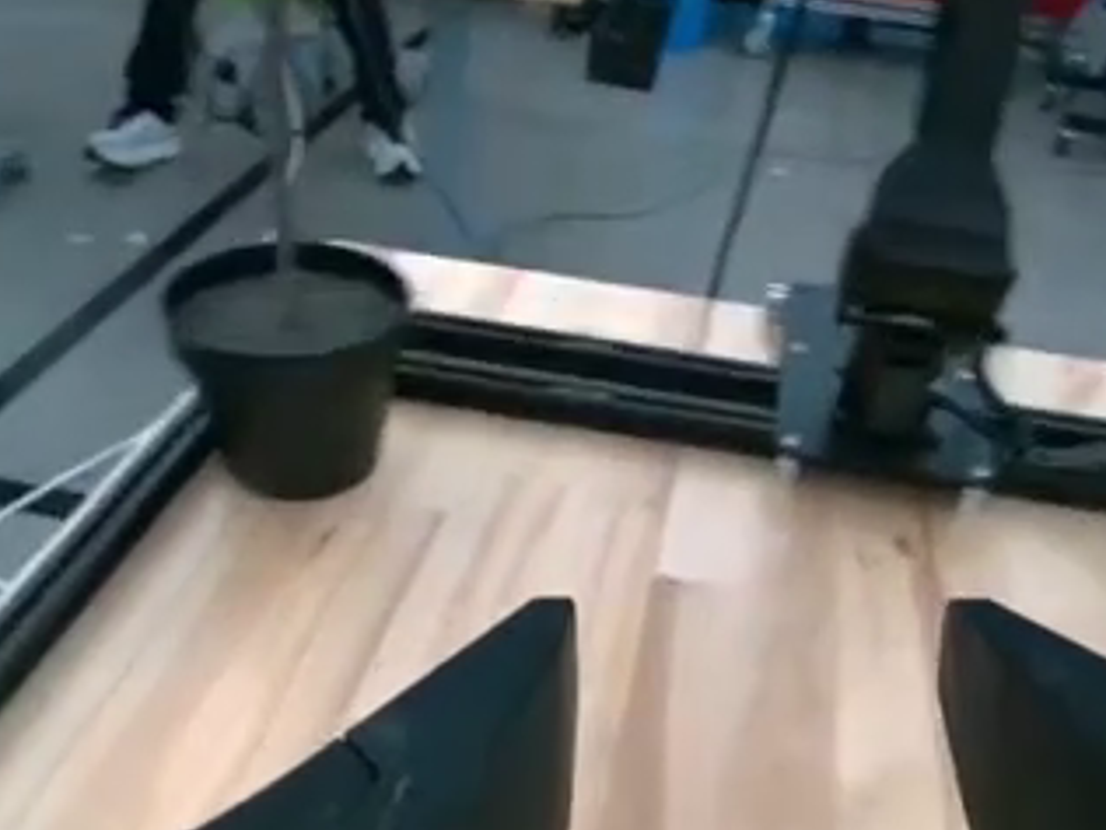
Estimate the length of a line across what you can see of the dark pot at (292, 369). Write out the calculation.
True size ≈ 9.4 cm
Opposite edges: (190, 372), (393, 372)
Size in pixels = 393 - 190 = 203 px
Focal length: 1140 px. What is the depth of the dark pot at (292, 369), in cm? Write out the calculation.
Depth = focal length * true size / size in pixels = 1140 * 9.4 / 203 = 52.8 cm
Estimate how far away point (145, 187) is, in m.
2.785
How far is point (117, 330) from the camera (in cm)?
225.6
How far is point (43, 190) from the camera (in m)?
2.729
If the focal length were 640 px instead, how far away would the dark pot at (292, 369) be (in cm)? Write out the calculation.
Depth = focal length * true size / size in pixels = 640 * 9.4 / 203 = 29.6 cm
